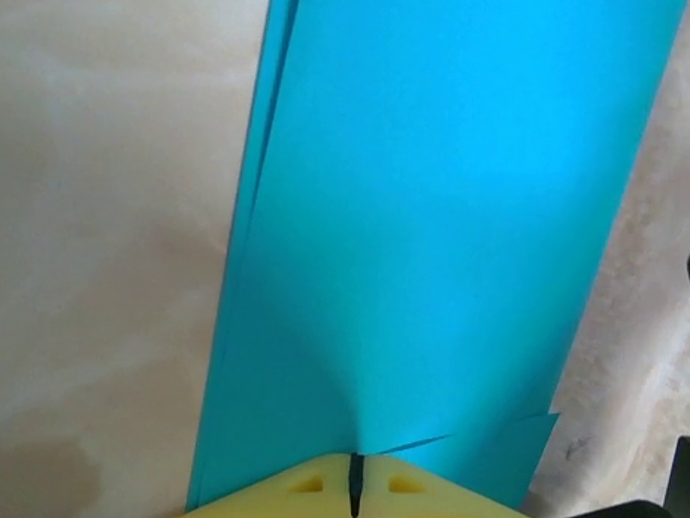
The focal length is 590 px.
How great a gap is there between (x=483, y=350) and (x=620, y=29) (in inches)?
2.65

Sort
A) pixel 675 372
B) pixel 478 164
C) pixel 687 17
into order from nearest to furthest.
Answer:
pixel 478 164 < pixel 687 17 < pixel 675 372

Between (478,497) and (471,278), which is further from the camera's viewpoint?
(471,278)

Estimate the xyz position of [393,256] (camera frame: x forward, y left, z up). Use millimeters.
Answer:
(85, -7, 0)

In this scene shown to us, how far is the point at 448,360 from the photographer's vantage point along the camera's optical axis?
104mm

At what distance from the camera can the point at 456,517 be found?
69 millimetres

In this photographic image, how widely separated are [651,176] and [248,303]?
124 mm

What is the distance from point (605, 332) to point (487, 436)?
5.7 centimetres

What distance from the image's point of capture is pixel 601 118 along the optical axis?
11.8 centimetres

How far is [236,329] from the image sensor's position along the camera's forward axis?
0.231ft

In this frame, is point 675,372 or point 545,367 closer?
point 545,367

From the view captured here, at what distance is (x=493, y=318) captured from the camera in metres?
0.111

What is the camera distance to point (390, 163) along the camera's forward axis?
7.9 cm

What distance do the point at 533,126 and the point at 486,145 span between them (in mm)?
14

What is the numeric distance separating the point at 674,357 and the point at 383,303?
0.602 feet

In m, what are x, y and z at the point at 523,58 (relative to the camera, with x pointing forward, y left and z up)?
(0.093, -0.028, 0.032)

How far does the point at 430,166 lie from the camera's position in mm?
85

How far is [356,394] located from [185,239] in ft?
0.131

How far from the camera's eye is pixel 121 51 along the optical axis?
0.173 feet

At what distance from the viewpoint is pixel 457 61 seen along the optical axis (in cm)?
8.3

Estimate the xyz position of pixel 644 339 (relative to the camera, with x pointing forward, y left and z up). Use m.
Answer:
(0.188, -0.097, -0.026)

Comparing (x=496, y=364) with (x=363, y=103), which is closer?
(x=363, y=103)

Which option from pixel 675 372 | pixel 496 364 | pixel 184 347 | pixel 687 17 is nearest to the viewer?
pixel 184 347
